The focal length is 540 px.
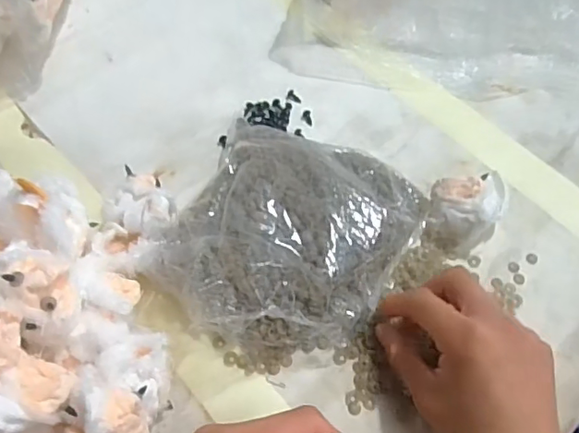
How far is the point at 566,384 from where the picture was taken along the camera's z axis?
370 mm

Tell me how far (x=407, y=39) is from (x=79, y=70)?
0.319 meters

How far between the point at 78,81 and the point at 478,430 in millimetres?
441

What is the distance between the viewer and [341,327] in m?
0.370

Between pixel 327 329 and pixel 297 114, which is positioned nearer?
pixel 327 329

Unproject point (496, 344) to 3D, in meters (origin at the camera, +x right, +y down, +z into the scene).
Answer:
(0.113, 0.070, 0.296)

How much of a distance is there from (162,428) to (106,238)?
136 mm

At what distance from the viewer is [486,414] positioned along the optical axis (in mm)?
290

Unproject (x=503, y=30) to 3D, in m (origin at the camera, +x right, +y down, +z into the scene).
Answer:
(0.209, -0.180, 0.539)

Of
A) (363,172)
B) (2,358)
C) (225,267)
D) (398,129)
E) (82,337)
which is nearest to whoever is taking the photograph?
(2,358)

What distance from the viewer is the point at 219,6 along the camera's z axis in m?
0.568

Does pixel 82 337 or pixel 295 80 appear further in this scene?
pixel 295 80

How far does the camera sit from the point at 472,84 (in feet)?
1.696

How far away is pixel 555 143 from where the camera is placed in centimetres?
48.8

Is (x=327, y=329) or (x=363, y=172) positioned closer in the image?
(x=327, y=329)

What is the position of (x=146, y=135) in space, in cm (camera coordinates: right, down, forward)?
(-12.7, -7.2, 48.6)

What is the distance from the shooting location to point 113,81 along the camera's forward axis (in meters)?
0.511

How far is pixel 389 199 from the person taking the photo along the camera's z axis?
1.366 ft

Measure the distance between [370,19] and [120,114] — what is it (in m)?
0.260

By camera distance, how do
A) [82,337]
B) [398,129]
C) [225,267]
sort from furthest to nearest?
[398,129], [225,267], [82,337]

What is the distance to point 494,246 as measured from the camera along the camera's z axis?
0.429 metres

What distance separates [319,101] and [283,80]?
0.042 metres

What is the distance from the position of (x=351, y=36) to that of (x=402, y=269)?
26.6 cm
